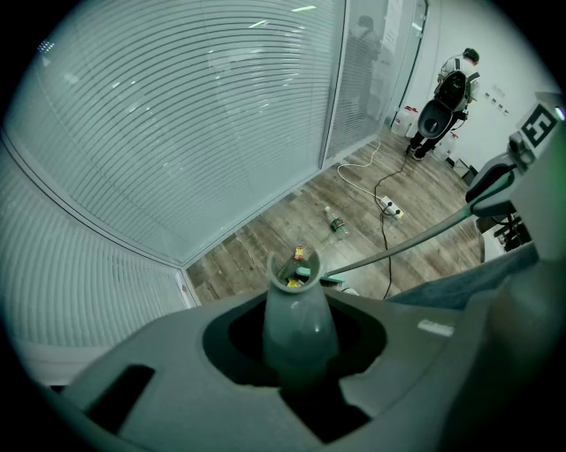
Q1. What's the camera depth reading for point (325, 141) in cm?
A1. 81.0 centimeters

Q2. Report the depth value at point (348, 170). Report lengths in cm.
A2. 106.5 centimeters

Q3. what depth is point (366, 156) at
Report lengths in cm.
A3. 117.8 centimeters

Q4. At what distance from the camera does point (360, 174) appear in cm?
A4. 104.5 centimeters

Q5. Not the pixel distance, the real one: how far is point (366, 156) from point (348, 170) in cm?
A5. 38.8 centimeters

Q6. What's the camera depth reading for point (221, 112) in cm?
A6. 34.7 centimeters

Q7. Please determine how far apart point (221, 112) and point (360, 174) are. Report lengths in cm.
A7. 112.3 centimeters

